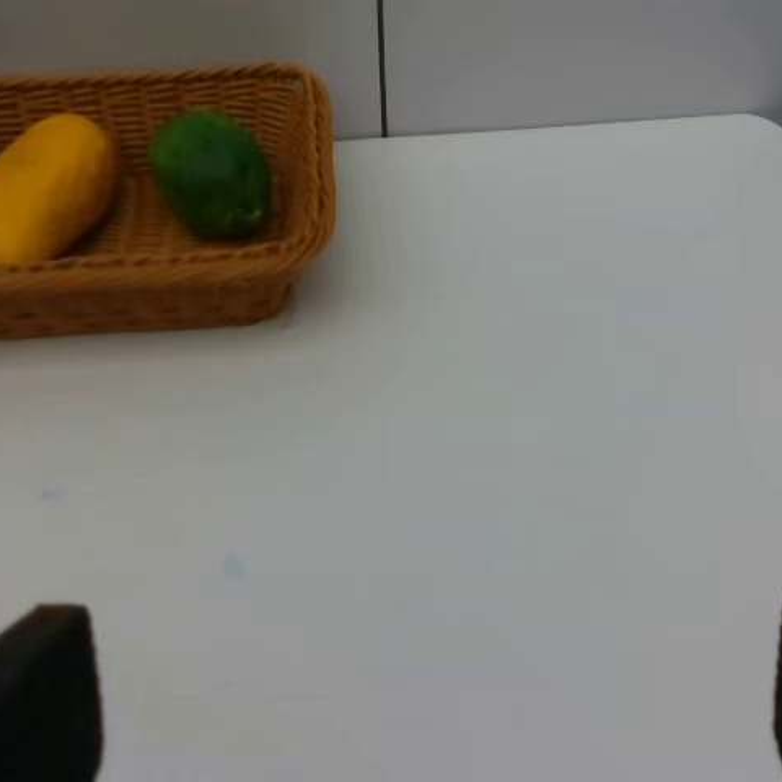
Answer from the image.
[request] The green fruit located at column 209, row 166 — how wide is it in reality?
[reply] 6.2 cm
